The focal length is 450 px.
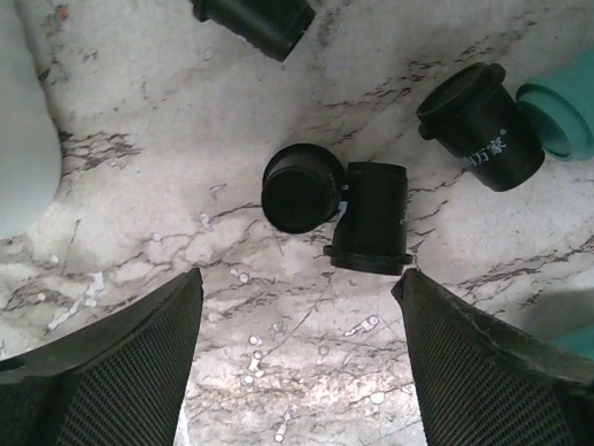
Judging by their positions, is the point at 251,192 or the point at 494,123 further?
the point at 251,192

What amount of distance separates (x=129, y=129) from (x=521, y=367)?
0.20 m

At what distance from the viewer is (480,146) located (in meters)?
0.16

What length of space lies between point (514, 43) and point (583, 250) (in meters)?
0.09

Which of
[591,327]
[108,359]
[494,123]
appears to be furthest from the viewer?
[591,327]

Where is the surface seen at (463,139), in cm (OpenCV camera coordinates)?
(6.0, -3.0, 16.1)

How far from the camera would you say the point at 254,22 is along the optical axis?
0.554 ft

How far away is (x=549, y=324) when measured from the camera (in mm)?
196

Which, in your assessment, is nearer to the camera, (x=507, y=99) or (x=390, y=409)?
(x=507, y=99)

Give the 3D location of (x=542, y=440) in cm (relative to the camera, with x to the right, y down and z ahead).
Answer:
(3.4, 3.0, 6.1)

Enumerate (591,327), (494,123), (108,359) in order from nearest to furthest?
(108,359) < (494,123) < (591,327)

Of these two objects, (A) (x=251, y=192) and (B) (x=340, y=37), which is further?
(A) (x=251, y=192)

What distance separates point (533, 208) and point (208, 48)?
0.513 feet

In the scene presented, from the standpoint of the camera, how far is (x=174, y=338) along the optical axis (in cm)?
11.8

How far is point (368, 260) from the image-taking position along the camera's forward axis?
17.0 centimetres

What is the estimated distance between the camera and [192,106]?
20.6cm

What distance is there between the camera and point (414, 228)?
0.652ft

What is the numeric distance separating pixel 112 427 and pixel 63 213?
174mm

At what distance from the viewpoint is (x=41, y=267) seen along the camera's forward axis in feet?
0.78

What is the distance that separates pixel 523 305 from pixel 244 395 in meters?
0.14

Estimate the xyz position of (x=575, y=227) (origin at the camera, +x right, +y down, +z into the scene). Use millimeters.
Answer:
(117, 2, 186)

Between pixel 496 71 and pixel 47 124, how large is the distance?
189mm

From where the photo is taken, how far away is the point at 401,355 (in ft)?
0.69
